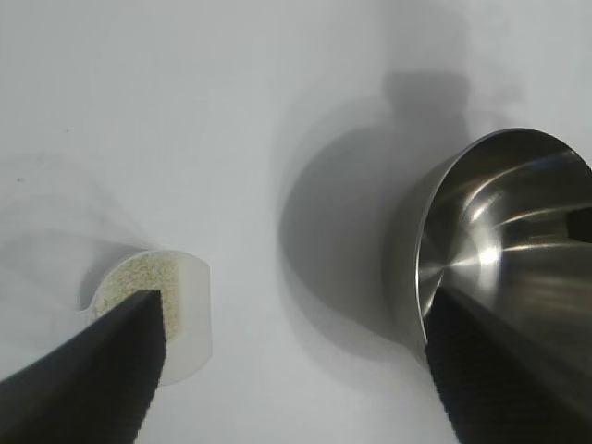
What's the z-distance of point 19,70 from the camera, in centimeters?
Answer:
30.5
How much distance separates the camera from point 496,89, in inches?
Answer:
19.4
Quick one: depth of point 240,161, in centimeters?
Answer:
37.2
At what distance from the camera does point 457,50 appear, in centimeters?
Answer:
47.3
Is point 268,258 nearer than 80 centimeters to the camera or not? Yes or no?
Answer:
Yes.
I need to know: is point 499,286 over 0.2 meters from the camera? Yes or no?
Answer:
Yes.
